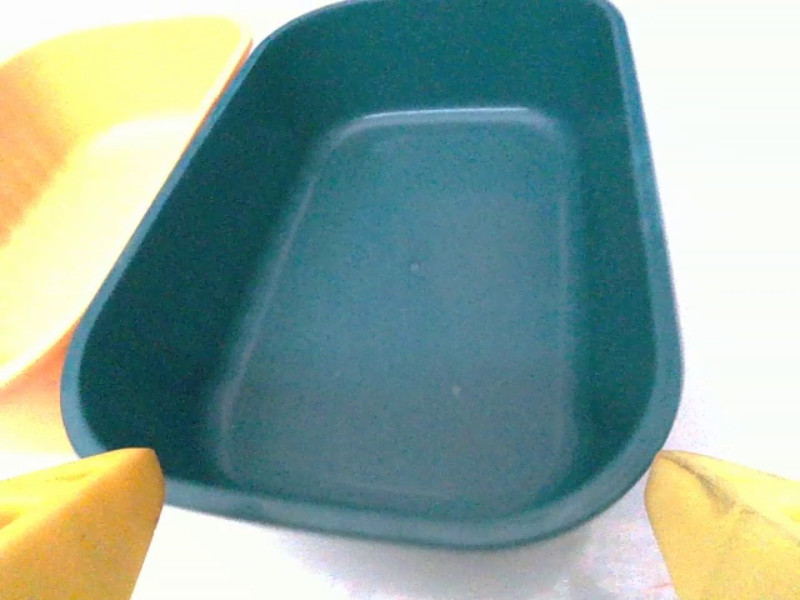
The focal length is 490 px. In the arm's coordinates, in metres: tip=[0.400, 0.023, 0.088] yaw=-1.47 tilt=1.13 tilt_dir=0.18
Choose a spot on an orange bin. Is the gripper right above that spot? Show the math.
Orange bin: at (89, 164)
Where the gripper would land: (439, 551)
Gap right in the picture ≈ -0.214 m
Gap up in the picture ≈ 0.225 m
Picture right, in the arm's axes = (cos(yaw), sin(yaw)) = (cos(-1.47), sin(-1.47)) = (0.101, -0.995)
Picture up, in the arm's axes = (-sin(yaw), cos(yaw)) = (0.995, 0.101)
Move = gap right × picture right + gap up × picture up = -0.214 × (0.101, -0.995) + 0.225 × (0.995, 0.101) = (0.202, 0.236) m
New position = tip + move = (0.400, 0.023) + (0.202, 0.236) = (0.602, 0.259) m
Distance to move = √(0.202² + 0.236²) = 0.311 m
Lined up (within 0.02 m)? 0.311 ≥ 0.02, so no
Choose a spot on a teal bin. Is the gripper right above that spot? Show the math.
Teal bin: at (650, 249)
Where the gripper would land: (439, 551)
Gap right in the picture ≈ 0.062 m
Gap up in the picture ≈ 0.057 m
Picture right, in the arm's axes = (cos(yaw), sin(yaw)) = (cos(-1.47), sin(-1.47)) = (0.101, -0.995)
Picture up, in the arm's axes = (-sin(yaw), cos(yaw)) = (0.995, 0.101)
Move = gap right × picture right + gap up × picture up = 0.062 × (0.101, -0.995) + 0.057 × (0.995, 0.101) = (0.063, -0.056) m
New position = tip + move = (0.400, 0.023) + (0.063, -0.056) = (0.463, -0.033) m
Distance to move = √(0.063² + (-0.056)²) = 0.084 m
Lined up (within 0.02 m)? 0.084 ≥ 0.02, so no
